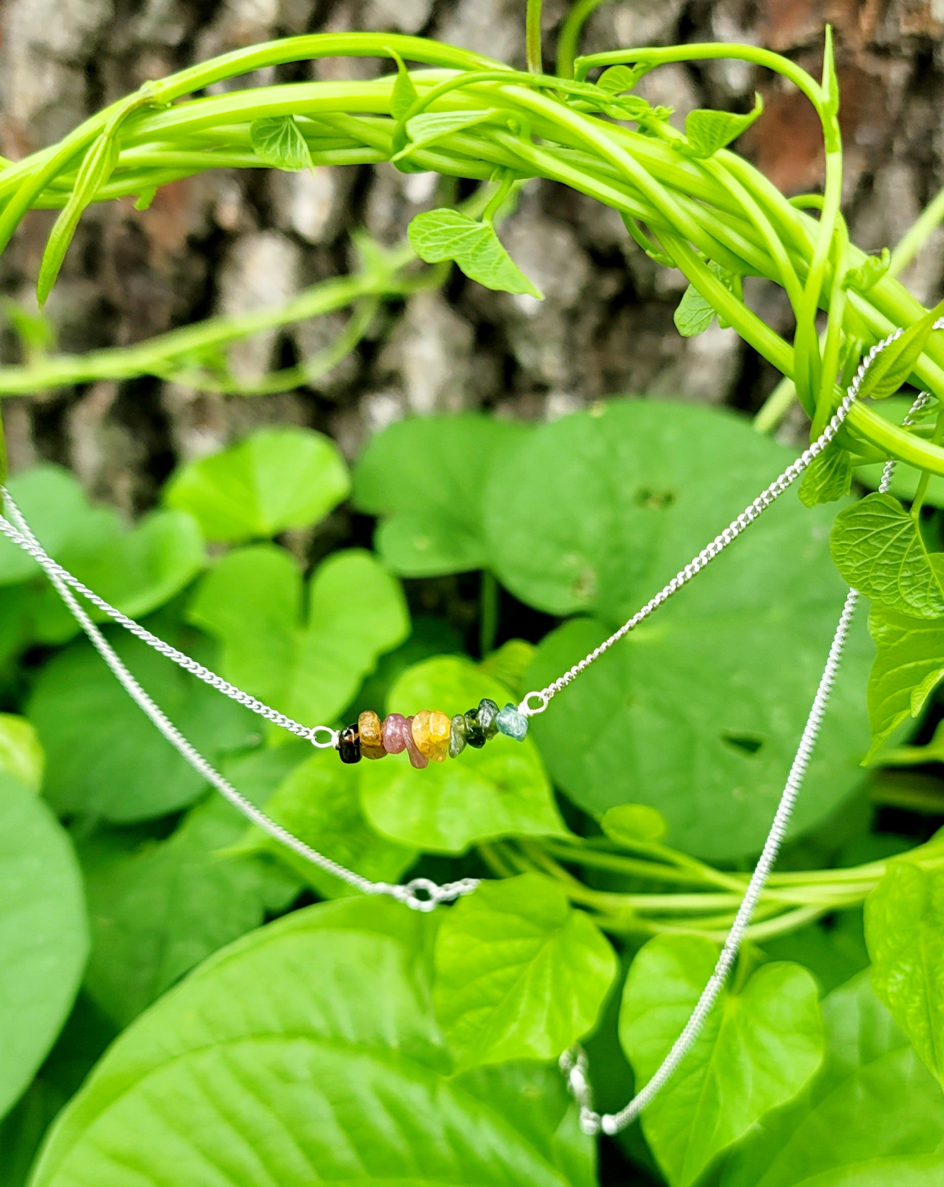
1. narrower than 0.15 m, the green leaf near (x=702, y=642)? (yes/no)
yes
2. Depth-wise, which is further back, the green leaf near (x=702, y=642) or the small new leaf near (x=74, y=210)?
It's the green leaf.
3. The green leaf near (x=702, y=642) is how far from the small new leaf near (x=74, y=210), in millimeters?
About 143 mm, straight-line.
